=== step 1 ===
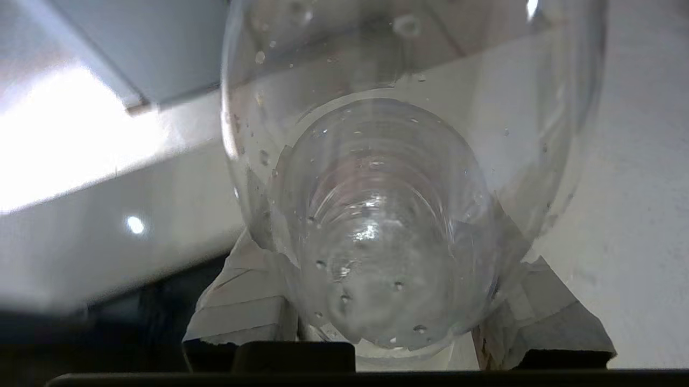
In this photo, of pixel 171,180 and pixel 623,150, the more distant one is pixel 171,180.
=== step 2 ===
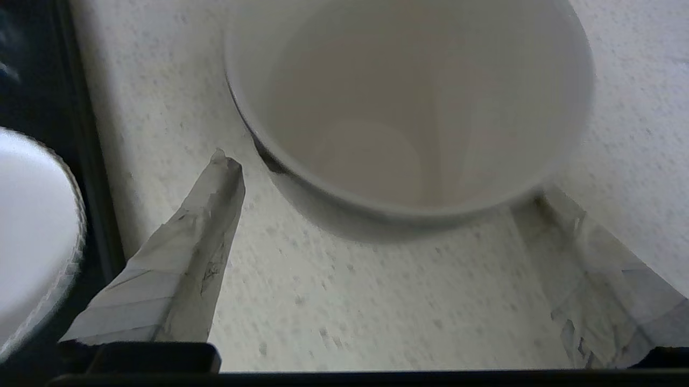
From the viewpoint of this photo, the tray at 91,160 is 161 millimeters away.
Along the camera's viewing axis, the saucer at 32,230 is 147 millimeters out.
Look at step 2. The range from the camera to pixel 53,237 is 147 millimeters.
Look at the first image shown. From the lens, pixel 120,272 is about 492 millimeters away.
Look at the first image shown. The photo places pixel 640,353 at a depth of 369 millimeters.
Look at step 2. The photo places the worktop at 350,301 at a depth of 156 millimeters.
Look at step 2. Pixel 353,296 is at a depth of 156 millimeters.
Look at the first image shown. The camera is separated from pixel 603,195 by 446 millimeters.
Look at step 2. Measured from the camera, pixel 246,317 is 150 millimeters away.
